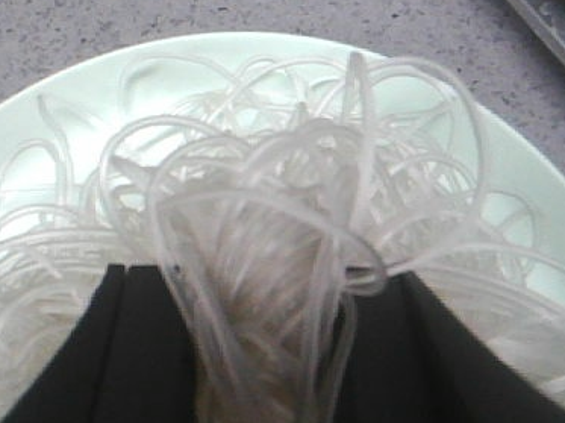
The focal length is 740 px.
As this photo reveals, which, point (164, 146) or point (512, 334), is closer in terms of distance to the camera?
point (512, 334)

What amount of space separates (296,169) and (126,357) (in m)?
0.05

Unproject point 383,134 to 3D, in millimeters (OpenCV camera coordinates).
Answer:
(24, -18, 176)

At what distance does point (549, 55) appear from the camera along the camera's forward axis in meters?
0.21

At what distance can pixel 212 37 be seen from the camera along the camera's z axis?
7.57 inches

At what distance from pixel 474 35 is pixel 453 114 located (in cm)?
4.7

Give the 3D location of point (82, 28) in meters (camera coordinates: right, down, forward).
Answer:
(-0.061, -0.056, 0.221)

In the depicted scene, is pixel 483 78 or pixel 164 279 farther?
pixel 483 78

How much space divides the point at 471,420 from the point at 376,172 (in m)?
0.08

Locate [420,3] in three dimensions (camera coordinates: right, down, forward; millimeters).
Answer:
(42, -63, 222)

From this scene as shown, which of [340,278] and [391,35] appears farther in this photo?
[391,35]

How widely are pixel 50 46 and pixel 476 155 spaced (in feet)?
0.42

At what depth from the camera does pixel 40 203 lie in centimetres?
18.9

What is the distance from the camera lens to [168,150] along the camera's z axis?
194 mm

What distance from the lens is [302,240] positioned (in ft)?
0.38

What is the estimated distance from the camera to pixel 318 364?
0.10m

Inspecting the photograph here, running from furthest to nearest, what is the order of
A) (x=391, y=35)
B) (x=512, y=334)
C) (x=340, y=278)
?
(x=391, y=35) → (x=512, y=334) → (x=340, y=278)

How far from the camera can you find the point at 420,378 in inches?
3.62

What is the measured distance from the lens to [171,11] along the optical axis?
22.3 cm

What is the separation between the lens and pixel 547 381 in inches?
6.27

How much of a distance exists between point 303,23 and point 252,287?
0.13 meters

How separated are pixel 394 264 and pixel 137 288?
5.0cm

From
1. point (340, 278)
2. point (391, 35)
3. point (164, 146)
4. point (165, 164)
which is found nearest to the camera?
point (340, 278)
